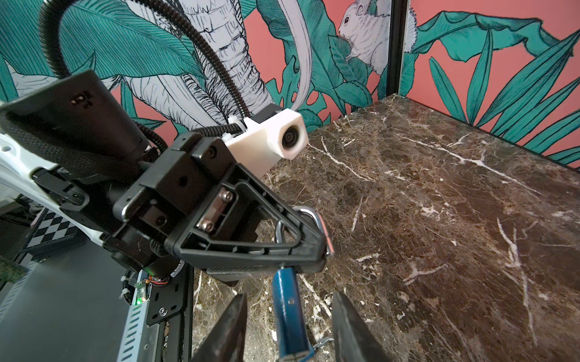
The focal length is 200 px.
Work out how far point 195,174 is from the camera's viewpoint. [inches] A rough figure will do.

5 in.

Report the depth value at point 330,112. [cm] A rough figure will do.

70 cm.

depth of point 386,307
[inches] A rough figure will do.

12 in.

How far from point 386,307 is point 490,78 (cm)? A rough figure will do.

52 cm.

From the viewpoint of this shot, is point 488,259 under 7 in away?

No.

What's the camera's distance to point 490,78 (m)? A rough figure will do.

0.45 m.

